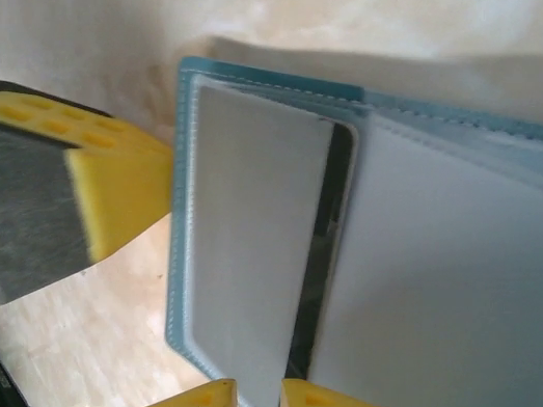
The axial distance from the jaws to the inner leaf at 256,229 is four centimetres.
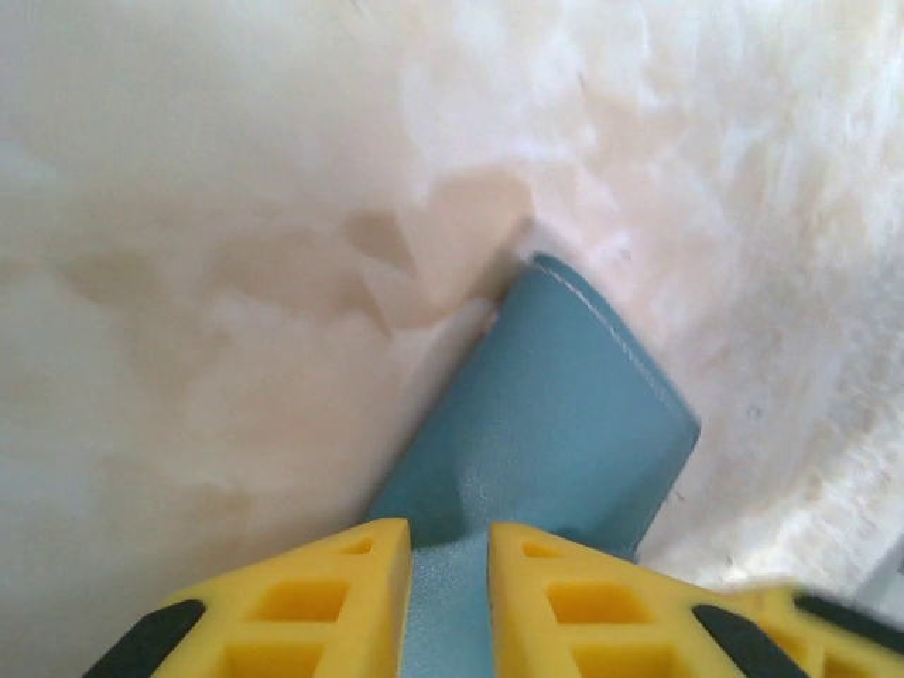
The axial distance from the jaws to the card holder at 565,424 is three centimetres.
